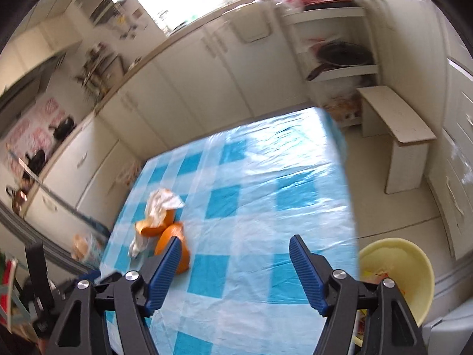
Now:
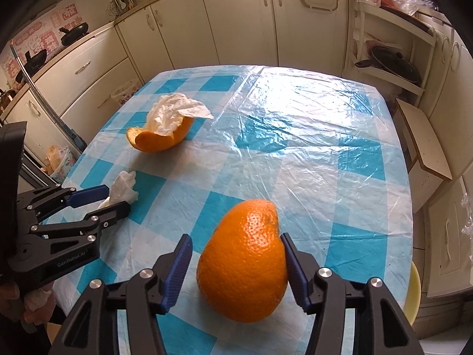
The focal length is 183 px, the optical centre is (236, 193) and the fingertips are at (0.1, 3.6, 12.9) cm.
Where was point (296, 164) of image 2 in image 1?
[245, 219]
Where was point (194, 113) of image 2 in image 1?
[171, 206]
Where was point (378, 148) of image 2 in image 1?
[312, 175]
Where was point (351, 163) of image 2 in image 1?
[286, 201]
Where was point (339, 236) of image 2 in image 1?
[278, 263]
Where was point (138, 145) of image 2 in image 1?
[144, 235]
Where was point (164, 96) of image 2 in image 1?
[152, 192]
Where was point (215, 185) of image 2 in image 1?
[197, 249]
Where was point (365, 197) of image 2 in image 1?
[298, 226]
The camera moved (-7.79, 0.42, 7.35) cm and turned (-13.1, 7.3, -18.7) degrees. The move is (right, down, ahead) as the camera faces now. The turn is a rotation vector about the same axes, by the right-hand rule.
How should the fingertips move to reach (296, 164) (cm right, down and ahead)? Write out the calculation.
Same point in image 1: (245, 219)
Lens distortion: small
Corrected for the turn = (245, 219) rotated by (13.1, -7.3, 18.7) degrees = (220, 175)
Parallax in x = 220 - 296 = -76 px
Pixels from centre = 220 - 236 = -16 px
Depth = (focal length * move right - pixels from centre * move ahead) / parallax = (183 * (-7.79) - (-16) * 7.35) / (-76) = (-1425.57 - (-117.6)) / (-76) = -1307.97 / (-76) = 17.2 cm
Right of the camera ~ 5.9 cm
Down from the camera ~ -2.9 cm
Offset = (right, down, depth) - fingertips = (5.9, -2.9, 17.2) - (0.1, 3.6, 12.9) = (5.8, -6.5, 4.3) cm
Would the fingertips close on that exact spot? no
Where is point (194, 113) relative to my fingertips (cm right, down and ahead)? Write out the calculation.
Same point in image 1: (171, 206)
Lens distortion: small
Corrected for the turn = (171, 206) rotated by (13.1, -7.3, 18.7) degrees = (148, 137)
Parallax in x = 148 - 194 = -46 px
Pixels from centre = 148 - 236 = -88 px
Depth = (focal length * move right - pixels from centre * move ahead) / parallax = (183 * (-7.79) - (-88) * 7.35) / (-46) = (-1425.57 - (-646.8)) / (-46) = -778.77 / (-46) = 16.9 cm
Right of the camera ~ -4.3 cm
Down from the camera ~ -8.1 cm
Offset = (right, down, depth) - fingertips = (-4.3, -8.1, 16.9) - (0.1, 3.6, 12.9) = (-4.4, -11.7, 4.0) cm
Would the fingertips close on that exact spot? no
